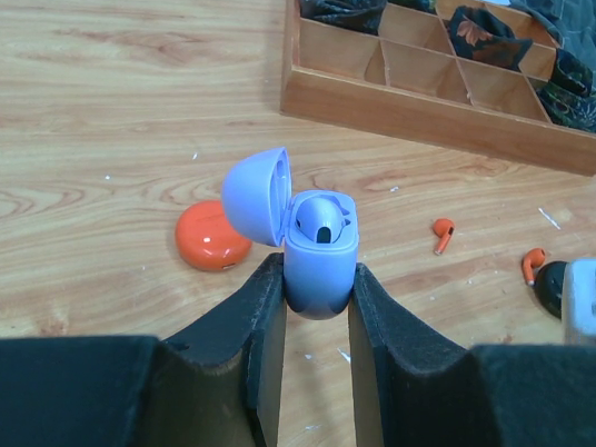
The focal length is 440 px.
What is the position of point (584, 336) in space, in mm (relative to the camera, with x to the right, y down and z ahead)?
(104, 41, 152)

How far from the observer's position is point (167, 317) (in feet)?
0.846

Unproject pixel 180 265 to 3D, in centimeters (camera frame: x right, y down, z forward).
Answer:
(-7.4, 2.6, 28.0)

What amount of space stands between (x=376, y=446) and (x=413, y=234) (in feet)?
0.925

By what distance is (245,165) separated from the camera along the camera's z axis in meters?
0.122

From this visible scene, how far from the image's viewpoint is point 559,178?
0.436m

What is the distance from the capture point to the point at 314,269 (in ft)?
0.370

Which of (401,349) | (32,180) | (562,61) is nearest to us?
(401,349)

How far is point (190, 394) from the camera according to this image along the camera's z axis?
47 millimetres

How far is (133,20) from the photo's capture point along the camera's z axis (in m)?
0.428

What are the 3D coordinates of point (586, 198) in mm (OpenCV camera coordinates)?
(295, -25, 425)

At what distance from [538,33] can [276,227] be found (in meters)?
0.600

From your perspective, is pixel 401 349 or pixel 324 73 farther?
pixel 324 73

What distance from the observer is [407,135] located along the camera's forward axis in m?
0.409

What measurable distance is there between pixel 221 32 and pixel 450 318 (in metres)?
0.357

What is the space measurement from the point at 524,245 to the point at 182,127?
0.996 feet

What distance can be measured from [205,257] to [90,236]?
75 millimetres

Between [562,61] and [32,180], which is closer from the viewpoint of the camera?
[32,180]

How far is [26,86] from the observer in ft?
1.126

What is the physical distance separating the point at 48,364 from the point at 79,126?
341 millimetres

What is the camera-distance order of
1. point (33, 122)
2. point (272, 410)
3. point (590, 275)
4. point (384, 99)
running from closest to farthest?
point (272, 410), point (590, 275), point (33, 122), point (384, 99)

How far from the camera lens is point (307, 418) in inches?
9.47

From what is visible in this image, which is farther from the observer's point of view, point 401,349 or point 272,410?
point 272,410
